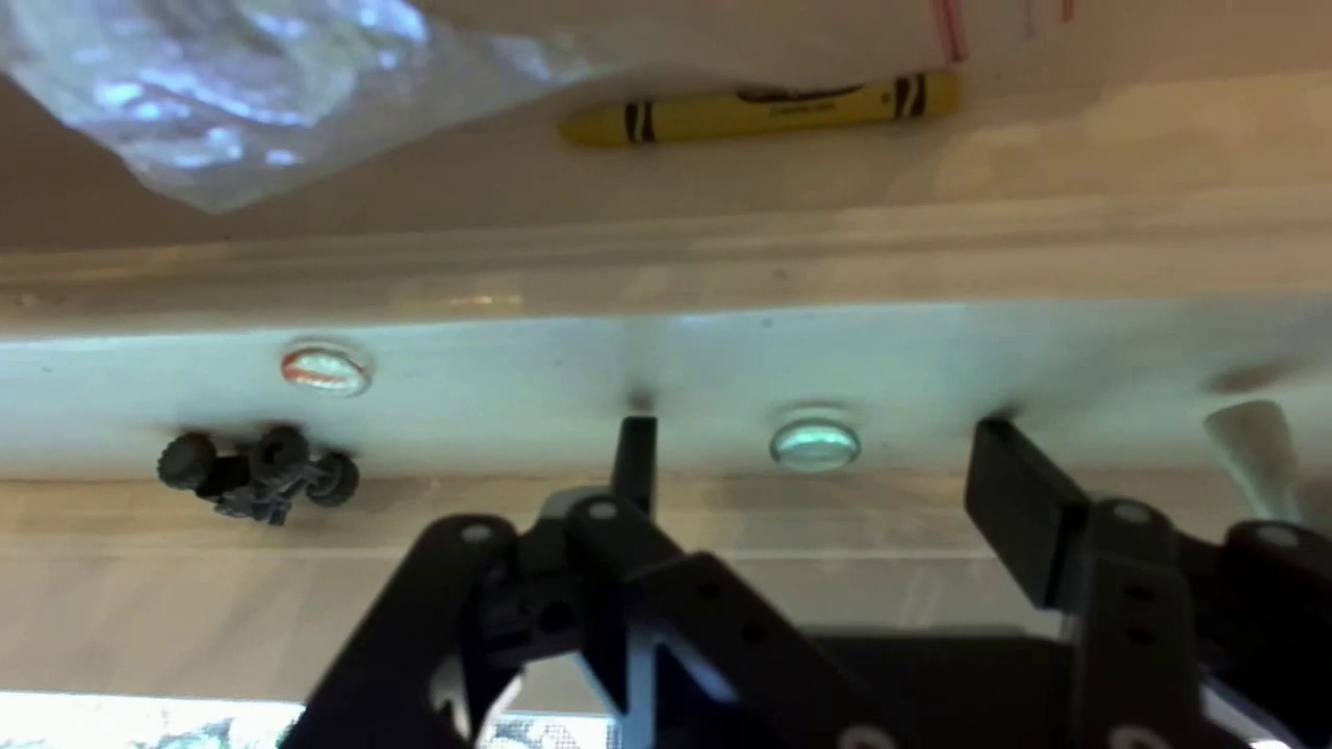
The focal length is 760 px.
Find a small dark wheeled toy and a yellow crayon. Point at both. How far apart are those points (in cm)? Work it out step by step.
Small dark wheeled toy: pixel (260, 473), depth ≈ 17.3 cm
Yellow crayon: pixel (761, 112), depth ≈ 17.0 cm
Offset in the image plane ≈ 13.9 cm
Depth offset = 17.3 - 17.0 = 0.3 cm
Straight-line distance = √(offset in the image plane² + depth offset²) = √(13.9² + 0.3²) = 13.9 cm
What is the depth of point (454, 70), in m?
0.08
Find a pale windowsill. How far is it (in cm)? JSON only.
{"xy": [501, 369], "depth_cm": 14.4}
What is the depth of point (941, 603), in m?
0.18
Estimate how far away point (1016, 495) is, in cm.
14.2
